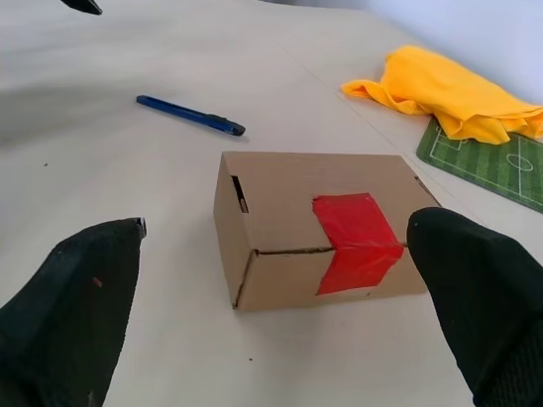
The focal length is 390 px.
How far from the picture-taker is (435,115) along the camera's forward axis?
0.53m

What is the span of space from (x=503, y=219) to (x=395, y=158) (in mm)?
187

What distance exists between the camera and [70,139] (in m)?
0.34

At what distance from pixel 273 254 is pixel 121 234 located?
0.12 m

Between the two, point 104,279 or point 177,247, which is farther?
point 177,247

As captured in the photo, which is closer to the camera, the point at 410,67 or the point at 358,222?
the point at 358,222

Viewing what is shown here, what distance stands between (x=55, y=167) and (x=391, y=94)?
427 millimetres

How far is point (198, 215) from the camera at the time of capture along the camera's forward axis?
0.29 metres

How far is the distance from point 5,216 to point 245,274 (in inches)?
7.05

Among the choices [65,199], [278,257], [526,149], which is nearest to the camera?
[278,257]

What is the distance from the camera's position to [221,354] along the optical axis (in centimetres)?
21.5

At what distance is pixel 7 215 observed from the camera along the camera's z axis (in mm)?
263

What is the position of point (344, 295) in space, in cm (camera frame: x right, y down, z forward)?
(4.5, 5.8, 24.7)

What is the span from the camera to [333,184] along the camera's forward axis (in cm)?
24.5

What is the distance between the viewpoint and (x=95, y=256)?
73 mm

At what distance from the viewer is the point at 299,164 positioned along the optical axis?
0.831 ft

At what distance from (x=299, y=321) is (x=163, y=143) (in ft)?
0.70

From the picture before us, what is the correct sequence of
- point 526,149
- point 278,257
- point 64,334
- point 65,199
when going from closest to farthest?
point 64,334, point 278,257, point 65,199, point 526,149

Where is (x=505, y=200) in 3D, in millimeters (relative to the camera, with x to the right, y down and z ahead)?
(250, -3, 420)

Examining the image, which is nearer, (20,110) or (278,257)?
(278,257)

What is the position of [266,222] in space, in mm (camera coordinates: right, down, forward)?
(-3, 10, 210)

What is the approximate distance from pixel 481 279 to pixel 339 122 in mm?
418

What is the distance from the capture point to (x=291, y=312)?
0.792ft
